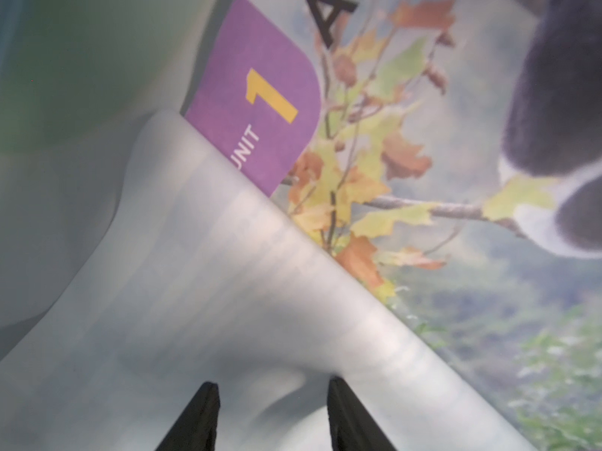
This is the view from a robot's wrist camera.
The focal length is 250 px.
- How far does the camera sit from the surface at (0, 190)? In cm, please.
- roughly 8.0 cm
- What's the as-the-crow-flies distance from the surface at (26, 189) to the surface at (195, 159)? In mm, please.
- roughly 66 mm
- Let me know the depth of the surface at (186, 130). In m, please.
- roughly 0.074 m
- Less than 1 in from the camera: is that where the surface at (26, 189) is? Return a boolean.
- false
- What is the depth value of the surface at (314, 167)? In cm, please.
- roughly 7.0 cm
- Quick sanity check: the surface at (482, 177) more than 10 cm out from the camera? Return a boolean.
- false
